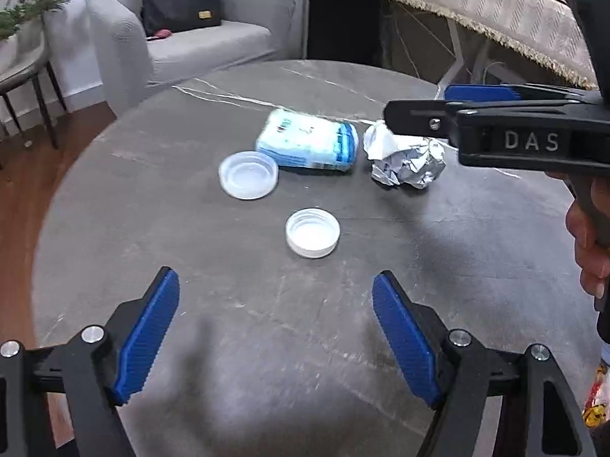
object width the small round white plastic lid near (311, 231) = 32 mm.
camera range to the blue-and-white tissue pack near (297, 139) = 224 mm.
longest side of the blue-and-white tissue pack near (297, 139) = 72 mm.
distance between the small round white plastic lid near (311, 231) and the blue-and-white tissue pack near (297, 139) = 75 mm.
